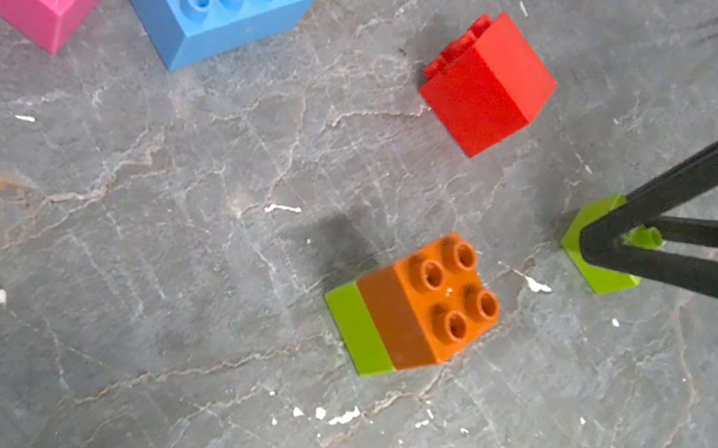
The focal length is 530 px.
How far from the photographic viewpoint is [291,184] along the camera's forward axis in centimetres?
20.3

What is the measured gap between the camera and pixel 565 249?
29.4cm

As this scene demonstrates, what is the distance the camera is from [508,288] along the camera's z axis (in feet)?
0.853

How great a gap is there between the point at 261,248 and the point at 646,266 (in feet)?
0.543

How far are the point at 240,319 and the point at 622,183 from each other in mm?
253

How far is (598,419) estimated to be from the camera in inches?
10.64

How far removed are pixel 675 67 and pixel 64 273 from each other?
1.368ft

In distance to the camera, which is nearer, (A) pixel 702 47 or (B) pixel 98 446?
(B) pixel 98 446

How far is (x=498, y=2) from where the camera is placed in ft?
1.067

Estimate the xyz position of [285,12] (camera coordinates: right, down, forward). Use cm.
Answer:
(-3.0, -7.4, 21.0)

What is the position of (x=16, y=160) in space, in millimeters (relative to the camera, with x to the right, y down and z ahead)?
(-102, -19, 142)

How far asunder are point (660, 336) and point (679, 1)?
0.828 feet

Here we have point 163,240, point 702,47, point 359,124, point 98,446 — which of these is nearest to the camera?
point 98,446

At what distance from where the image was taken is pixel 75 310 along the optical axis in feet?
0.458

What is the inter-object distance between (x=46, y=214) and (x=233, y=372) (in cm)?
7.5

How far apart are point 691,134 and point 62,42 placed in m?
0.389

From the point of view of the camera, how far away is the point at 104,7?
0.178m

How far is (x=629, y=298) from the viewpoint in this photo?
31.5 centimetres

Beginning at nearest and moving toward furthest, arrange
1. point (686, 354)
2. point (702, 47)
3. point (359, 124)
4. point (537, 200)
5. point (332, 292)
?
point (332, 292) < point (359, 124) < point (537, 200) < point (686, 354) < point (702, 47)

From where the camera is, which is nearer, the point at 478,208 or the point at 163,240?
the point at 163,240

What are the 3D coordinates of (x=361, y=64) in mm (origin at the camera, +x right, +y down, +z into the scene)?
(-2, -63, 247)

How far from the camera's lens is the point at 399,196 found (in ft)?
0.775

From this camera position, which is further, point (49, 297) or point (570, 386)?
point (570, 386)
